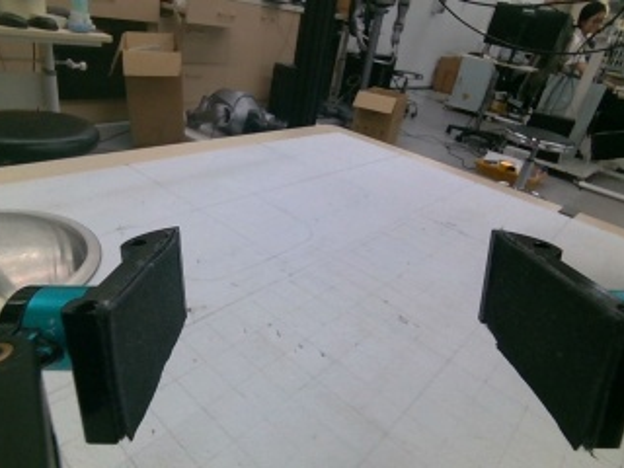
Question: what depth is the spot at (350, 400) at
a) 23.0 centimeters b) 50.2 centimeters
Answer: a

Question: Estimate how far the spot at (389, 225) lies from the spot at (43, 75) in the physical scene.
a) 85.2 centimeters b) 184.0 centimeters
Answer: b

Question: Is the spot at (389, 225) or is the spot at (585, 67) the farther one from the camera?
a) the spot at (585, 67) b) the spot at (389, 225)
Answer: a

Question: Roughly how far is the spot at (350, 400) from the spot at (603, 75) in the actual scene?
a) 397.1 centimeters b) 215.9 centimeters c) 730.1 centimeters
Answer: a

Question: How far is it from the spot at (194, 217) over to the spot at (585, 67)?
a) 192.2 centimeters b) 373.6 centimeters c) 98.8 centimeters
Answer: b

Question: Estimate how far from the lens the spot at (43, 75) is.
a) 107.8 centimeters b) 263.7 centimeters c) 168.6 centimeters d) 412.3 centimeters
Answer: c

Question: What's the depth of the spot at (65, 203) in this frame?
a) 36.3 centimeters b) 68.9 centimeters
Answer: a

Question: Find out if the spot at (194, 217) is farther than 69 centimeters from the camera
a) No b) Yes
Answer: a

